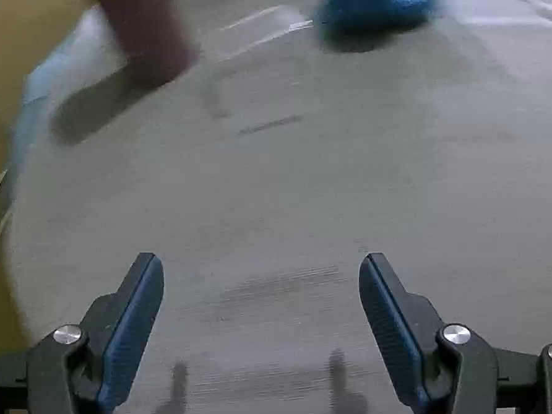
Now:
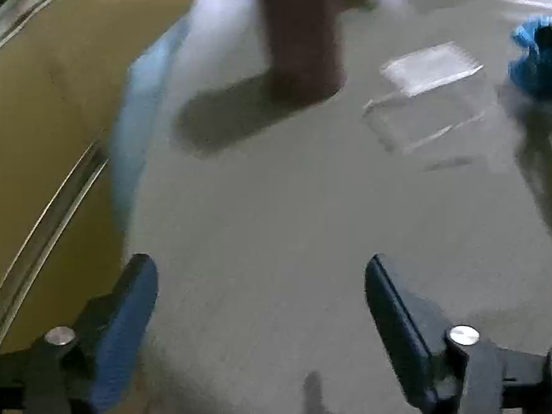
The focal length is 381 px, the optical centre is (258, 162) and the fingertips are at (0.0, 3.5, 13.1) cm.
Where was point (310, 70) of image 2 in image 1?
[151, 54]
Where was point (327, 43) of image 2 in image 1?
[162, 27]
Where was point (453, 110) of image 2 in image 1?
[285, 67]
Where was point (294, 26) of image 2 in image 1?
[123, 20]
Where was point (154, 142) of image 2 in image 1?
[32, 144]
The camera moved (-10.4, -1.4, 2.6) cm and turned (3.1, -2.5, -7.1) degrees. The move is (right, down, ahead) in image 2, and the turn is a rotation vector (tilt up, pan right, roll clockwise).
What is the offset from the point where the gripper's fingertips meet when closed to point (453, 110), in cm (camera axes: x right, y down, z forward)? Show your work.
Same point in image 1: (285, 67)
Lens distortion: too large to triangulate
Estimated depth ≈ 26.9 cm
Right of the camera ≈ 15.3 cm
Down from the camera ≈ -4.1 cm
From the fingertips = (right, down, depth) − fingertips = (15.3, -4.1, 26.9) − (0.0, 3.5, 13.1) = (15.3, -7.6, 13.8) cm
Between the fingers? no
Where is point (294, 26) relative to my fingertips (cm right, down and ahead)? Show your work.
Same point in image 1: (123, 20)
Lens distortion: too large to triangulate
Estimated depth ≈ 25.6 cm
Right of the camera ≈ 2.5 cm
Down from the camera ≈ -9.6 cm
From the fingertips = (right, down, depth) − fingertips = (2.5, -9.6, 25.6) − (0.0, 3.5, 13.1) = (2.5, -13.1, 12.5) cm
Between the fingers? no
